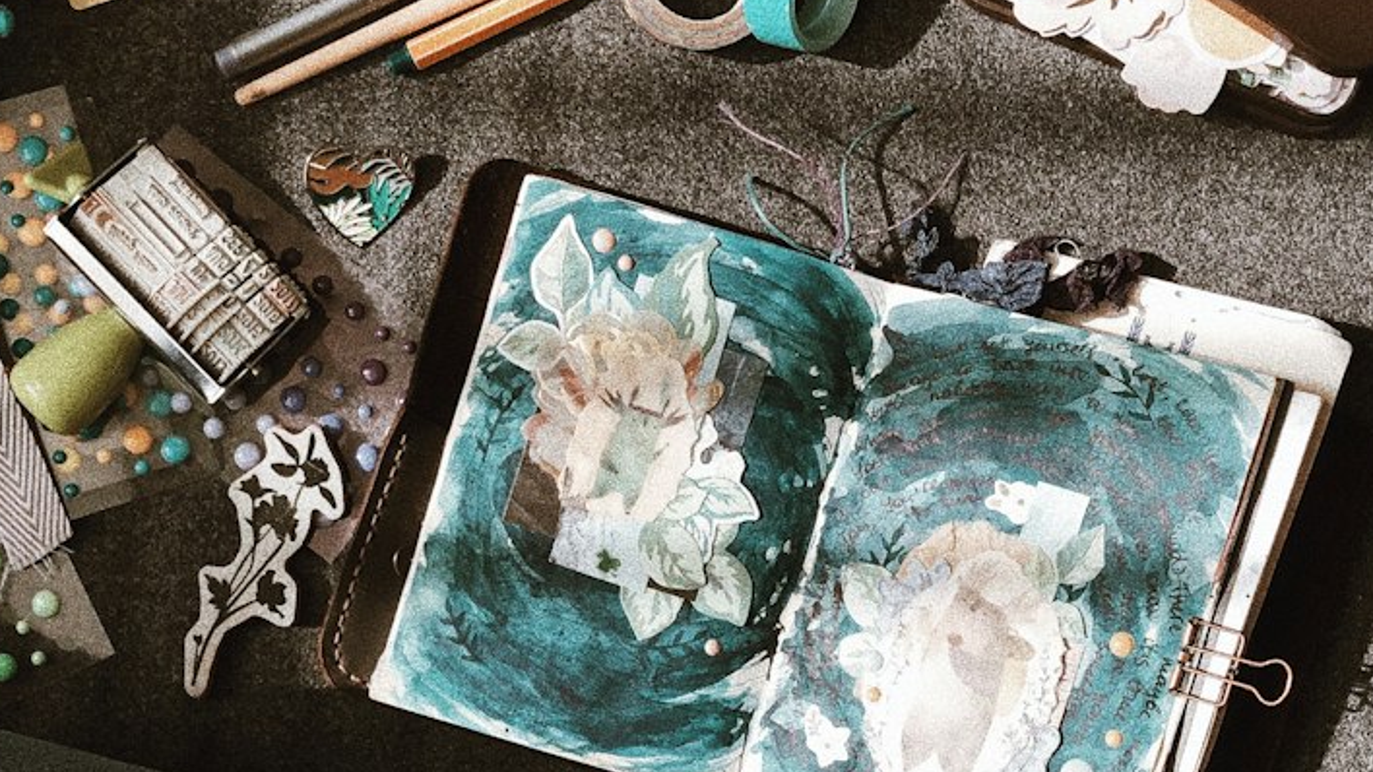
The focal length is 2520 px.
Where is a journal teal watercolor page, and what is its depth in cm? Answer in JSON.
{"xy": [627, 487], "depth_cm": 57.2}
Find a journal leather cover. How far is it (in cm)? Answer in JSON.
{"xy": [410, 511], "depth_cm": 58.2}
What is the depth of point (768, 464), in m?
0.57
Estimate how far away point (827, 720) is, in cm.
56.9
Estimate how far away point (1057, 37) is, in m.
0.58
